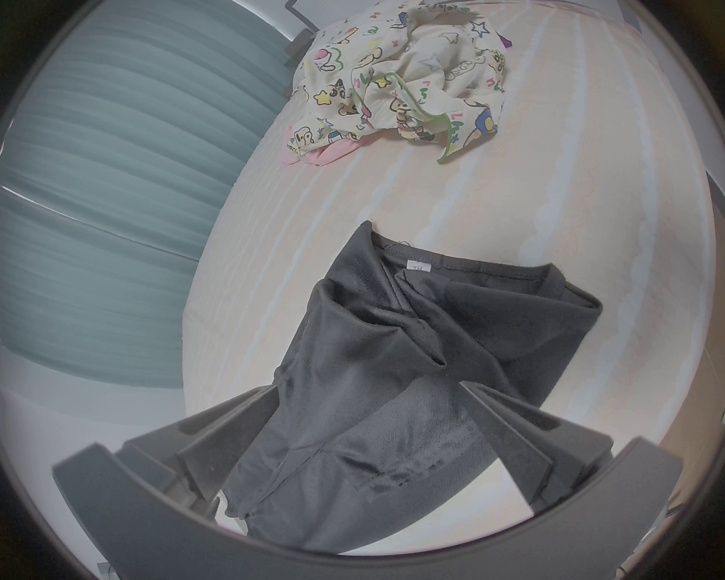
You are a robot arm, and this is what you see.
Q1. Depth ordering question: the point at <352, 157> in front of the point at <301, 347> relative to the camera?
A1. no

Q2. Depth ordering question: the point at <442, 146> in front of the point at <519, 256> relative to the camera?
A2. no

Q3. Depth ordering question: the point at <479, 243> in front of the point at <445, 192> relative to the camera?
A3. yes

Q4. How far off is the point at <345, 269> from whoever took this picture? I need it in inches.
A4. 6.9

